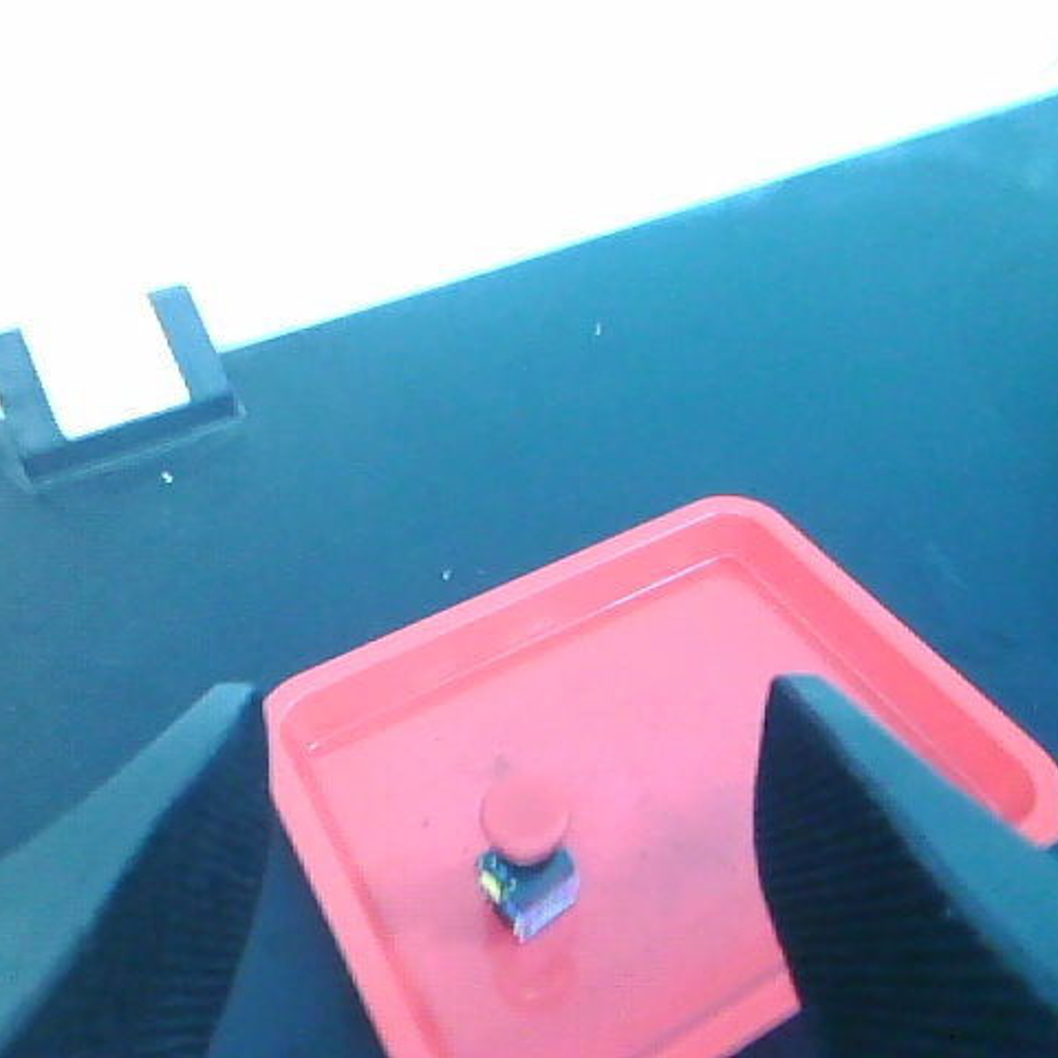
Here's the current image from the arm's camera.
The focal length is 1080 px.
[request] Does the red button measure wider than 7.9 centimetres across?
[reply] No.
